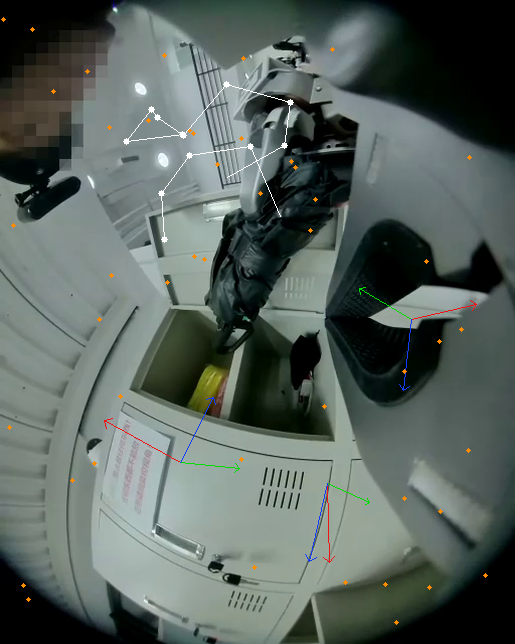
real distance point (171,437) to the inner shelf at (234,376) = 17.3 centimetres
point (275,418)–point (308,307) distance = 45.1 centimetres
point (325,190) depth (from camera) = 9.6 centimetres
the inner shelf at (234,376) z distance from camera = 31.9 centimetres
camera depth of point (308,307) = 33.2 centimetres
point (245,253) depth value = 14.7 centimetres
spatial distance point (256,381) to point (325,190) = 63.6 centimetres
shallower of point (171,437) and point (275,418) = Point (171,437)
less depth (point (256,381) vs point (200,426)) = Point (200,426)
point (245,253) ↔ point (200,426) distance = 27.0 centimetres
